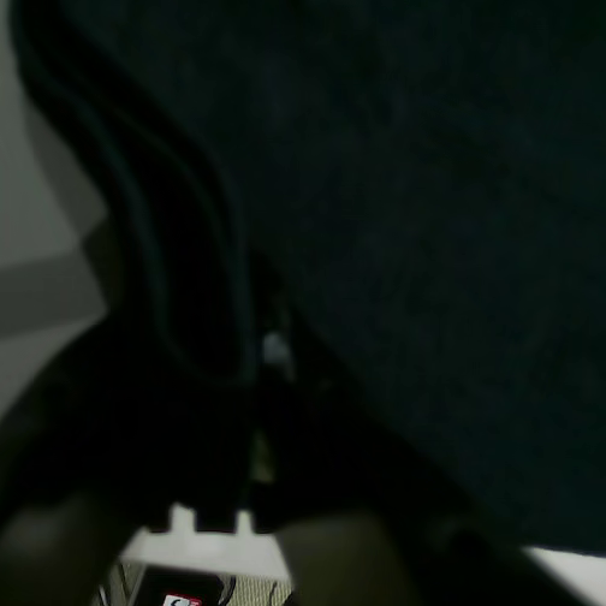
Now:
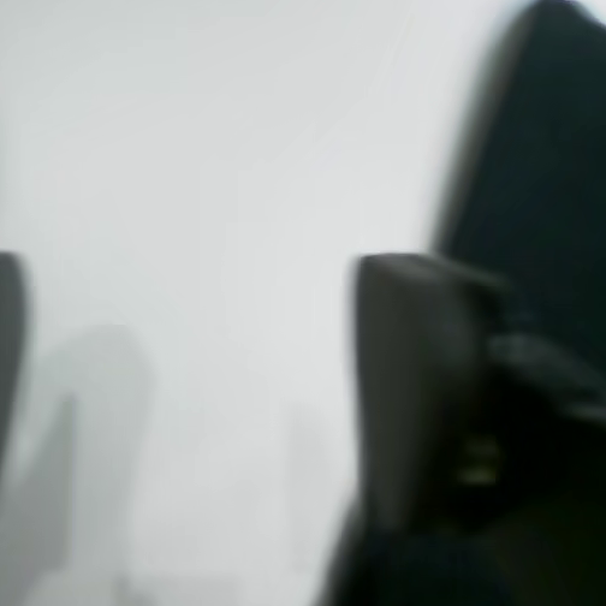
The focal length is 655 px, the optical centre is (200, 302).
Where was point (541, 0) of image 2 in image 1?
out of view
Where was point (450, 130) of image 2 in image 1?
out of view
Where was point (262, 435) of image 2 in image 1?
out of view
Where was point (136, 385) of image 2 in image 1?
out of view
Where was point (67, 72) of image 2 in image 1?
out of view
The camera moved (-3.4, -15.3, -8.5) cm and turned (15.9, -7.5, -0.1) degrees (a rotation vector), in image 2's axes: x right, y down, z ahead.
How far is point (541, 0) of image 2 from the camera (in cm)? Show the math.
Same point in image 1: out of view, so can't triangulate
Depth ≈ 23.5 cm
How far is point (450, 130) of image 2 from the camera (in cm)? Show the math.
Same point in image 1: out of view, so can't triangulate
Depth ≈ 22.1 cm
